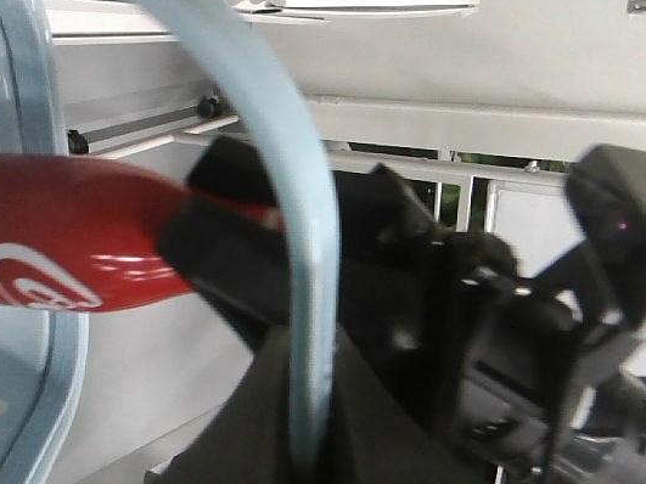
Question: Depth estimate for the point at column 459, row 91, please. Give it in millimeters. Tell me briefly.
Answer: Approximately 1444 mm.

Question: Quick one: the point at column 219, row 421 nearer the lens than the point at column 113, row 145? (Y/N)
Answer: Y.

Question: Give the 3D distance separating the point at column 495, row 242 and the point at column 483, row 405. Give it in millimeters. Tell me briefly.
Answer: About 57 mm apart.

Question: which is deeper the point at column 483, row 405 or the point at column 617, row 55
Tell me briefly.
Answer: The point at column 617, row 55.

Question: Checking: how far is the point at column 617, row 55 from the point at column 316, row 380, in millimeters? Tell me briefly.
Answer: About 1428 mm apart.

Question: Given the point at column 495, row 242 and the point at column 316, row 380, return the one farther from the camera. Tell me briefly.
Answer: the point at column 495, row 242

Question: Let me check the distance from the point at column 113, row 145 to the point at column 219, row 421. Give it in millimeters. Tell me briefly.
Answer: About 1309 mm, straight-line.

